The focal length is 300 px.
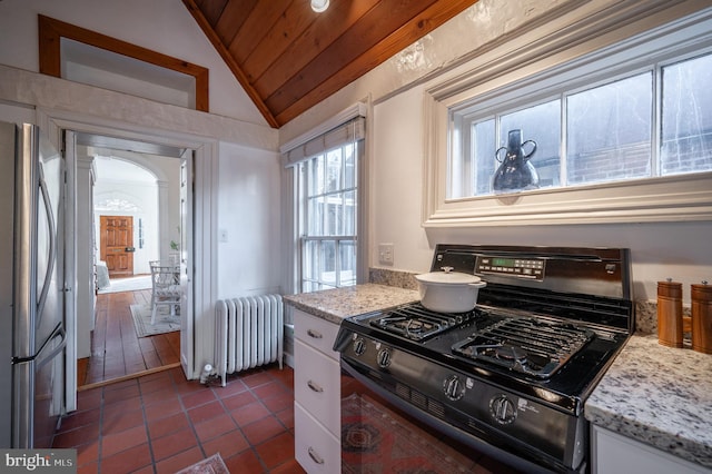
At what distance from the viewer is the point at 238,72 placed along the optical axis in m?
2.61

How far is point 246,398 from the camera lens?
2.21m

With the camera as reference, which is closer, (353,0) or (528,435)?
(528,435)

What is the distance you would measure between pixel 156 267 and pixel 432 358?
14.5 feet

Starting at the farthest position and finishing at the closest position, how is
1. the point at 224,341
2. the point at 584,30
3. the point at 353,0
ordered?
1. the point at 224,341
2. the point at 353,0
3. the point at 584,30

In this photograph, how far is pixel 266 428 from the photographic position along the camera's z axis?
186cm

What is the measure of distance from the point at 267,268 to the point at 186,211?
845mm

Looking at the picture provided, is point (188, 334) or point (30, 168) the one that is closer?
point (30, 168)

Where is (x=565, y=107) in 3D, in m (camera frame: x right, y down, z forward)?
(0.85, -0.53, 1.21)

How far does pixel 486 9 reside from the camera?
128 centimetres

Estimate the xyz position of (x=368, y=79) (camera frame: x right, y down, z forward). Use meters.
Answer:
(0.08, -0.99, 1.87)

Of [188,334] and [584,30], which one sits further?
[188,334]

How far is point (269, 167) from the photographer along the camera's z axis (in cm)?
283

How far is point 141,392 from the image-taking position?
7.54ft

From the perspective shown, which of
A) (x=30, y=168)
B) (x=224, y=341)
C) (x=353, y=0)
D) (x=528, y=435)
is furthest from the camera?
(x=224, y=341)

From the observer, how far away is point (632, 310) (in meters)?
0.91

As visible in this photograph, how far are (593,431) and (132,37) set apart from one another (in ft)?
10.6

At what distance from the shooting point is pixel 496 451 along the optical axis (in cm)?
63

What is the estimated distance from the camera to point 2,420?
118cm

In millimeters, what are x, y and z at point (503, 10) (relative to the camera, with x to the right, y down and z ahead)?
(605, -929, 1226)

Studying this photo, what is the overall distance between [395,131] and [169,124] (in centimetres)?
179

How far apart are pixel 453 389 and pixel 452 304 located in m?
0.42

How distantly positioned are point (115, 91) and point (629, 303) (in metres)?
3.07
